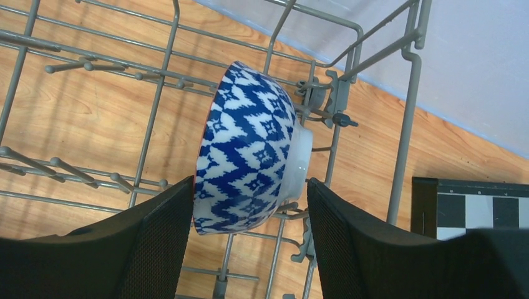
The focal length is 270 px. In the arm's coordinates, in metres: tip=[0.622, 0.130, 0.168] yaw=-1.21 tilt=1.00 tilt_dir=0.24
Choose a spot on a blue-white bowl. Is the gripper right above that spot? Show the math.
Blue-white bowl: at (256, 146)
Where the gripper would land: (251, 183)
Error right in the picture ≈ -0.002 m
Error up in the picture ≈ 0.018 m
Picture right, in the arm's axes = (cos(yaw), sin(yaw)) = (cos(-1.21), sin(-1.21)) = (0.353, -0.936)
Picture up, in the arm's axes = (-sin(yaw), cos(yaw)) = (0.936, 0.353)
Move = error right * picture right + error up * picture up = -0.002 * (0.353, -0.936) + 0.018 * (0.936, 0.353) = (0.016, 0.008) m
New position = tip + move = (0.622, 0.130) + (0.016, 0.008) = (0.638, 0.138) m
Length of the move = sqrt(0.016^2 + 0.008^2) = 0.018 m
Lined up (within 0.02 m)? 0.018 < 0.02, so yes
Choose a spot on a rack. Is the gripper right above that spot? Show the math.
Rack: at (318, 93)
Where the gripper would land: (251, 183)
Error right in the picture ≈ 0.077 m
Error up in the picture ≈ 0.084 m
Picture right, in the arm's axes = (cos(yaw), sin(yaw)) = (cos(-1.21), sin(-1.21)) = (0.353, -0.936)
Picture up, in the arm's axes = (-sin(yaw), cos(yaw)) = (0.936, 0.353)
Move = error right * picture right + error up * picture up = 0.077 * (0.353, -0.936) + 0.084 * (0.936, 0.353) = (0.106, -0.042) m
New position = tip + move = (0.622, 0.130) + (0.106, -0.042) = (0.728, 0.088) m
Length of the move = sqrt(0.106^2 + (-0.042)^2) = 0.114 m
Lined up (within 0.02 m)? 0.114 >= 0.02, so no
